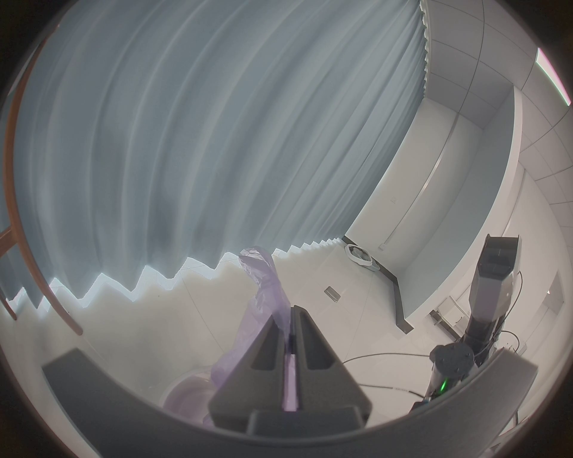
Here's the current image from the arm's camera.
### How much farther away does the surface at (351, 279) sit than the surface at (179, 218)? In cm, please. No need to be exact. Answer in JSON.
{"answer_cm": 93}

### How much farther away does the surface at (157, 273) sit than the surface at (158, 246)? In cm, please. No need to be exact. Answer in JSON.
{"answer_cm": 7}

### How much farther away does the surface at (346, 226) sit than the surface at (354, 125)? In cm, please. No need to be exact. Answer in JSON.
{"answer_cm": 114}

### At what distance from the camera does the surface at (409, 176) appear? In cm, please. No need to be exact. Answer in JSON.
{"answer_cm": 162}

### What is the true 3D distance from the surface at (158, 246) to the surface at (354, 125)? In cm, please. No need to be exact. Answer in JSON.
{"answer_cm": 113}

